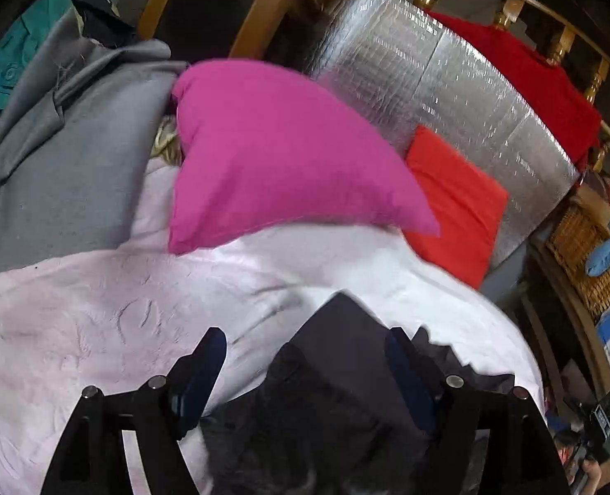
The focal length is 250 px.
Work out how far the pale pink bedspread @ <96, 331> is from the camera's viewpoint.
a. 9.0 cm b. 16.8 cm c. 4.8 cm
b. 16.8 cm
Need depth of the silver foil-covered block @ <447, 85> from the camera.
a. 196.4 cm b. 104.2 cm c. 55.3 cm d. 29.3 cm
c. 55.3 cm
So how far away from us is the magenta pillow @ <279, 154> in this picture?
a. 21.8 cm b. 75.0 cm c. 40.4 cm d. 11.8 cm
a. 21.8 cm
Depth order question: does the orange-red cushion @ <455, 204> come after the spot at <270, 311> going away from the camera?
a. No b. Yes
b. Yes
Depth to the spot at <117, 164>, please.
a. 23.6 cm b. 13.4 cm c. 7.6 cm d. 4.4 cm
a. 23.6 cm
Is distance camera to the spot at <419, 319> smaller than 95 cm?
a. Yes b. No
a. Yes
